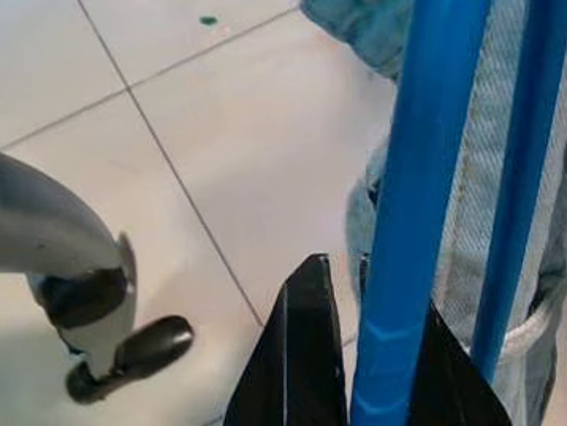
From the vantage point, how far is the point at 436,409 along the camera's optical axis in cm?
7.4

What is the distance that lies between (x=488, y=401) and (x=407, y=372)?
0.57 inches

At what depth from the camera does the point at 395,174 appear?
62 mm

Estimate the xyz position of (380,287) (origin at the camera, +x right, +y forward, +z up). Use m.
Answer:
(0.010, 0.064, -0.007)

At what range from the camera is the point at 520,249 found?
0.12 m

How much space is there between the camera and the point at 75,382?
944mm

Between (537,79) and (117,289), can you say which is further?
(117,289)

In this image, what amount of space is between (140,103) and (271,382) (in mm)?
1115

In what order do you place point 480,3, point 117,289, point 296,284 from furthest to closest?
point 117,289
point 296,284
point 480,3

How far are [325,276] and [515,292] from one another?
0.05 m

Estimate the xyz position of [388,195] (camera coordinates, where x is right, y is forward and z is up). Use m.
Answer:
(0.010, 0.062, 0.002)

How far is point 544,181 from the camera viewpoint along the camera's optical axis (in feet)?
0.39

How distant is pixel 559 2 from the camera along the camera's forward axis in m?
0.09

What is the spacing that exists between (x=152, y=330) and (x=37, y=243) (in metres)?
0.46

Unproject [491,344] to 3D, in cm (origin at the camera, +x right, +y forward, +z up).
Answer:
(4.0, 12.3, -2.5)

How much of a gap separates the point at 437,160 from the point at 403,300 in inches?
0.57

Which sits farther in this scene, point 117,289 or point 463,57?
point 117,289

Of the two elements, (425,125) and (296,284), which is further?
(296,284)

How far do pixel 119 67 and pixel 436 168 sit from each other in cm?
118.3

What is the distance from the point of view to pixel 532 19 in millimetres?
90

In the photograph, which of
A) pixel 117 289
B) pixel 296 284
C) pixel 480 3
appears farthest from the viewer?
pixel 117 289

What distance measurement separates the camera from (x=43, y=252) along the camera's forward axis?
533 millimetres

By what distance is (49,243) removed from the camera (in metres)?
0.53
